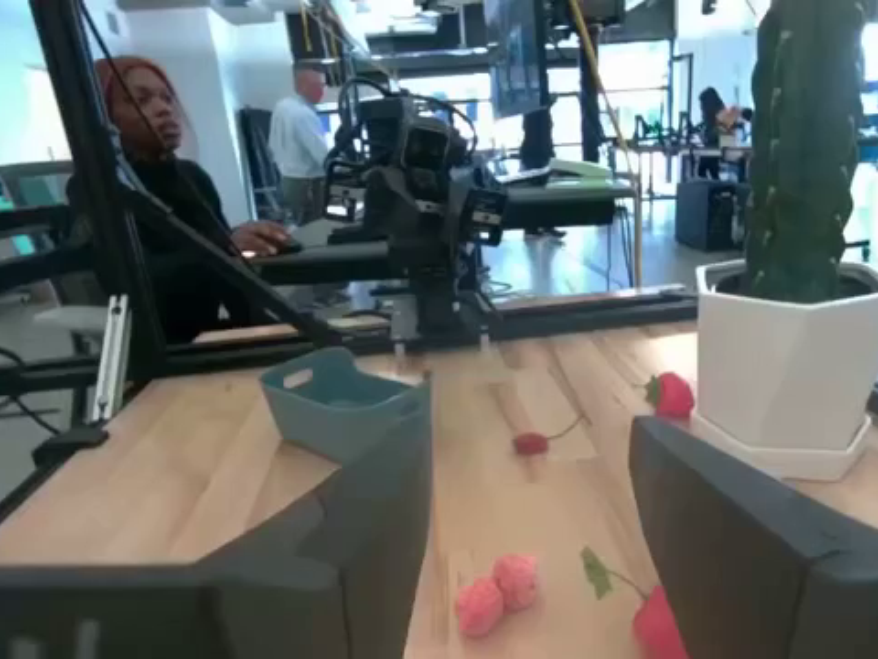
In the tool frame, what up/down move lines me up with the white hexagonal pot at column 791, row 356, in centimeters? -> down 9.7 centimeters
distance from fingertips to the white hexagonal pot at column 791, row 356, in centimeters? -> 34.4 centimeters
